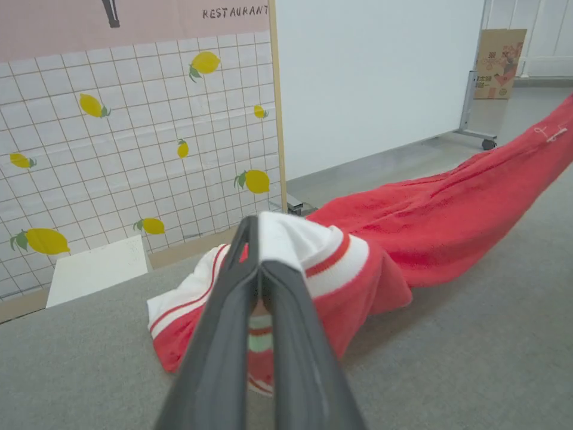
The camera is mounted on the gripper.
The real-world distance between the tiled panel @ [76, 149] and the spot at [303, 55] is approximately 0.769m.
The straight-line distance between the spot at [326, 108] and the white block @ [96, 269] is 0.944m.
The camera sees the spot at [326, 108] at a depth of 1.128m.
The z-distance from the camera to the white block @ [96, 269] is 0.668m.
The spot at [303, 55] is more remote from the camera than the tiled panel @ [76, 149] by 0.374m.
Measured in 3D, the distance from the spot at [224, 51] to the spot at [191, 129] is 0.210m.
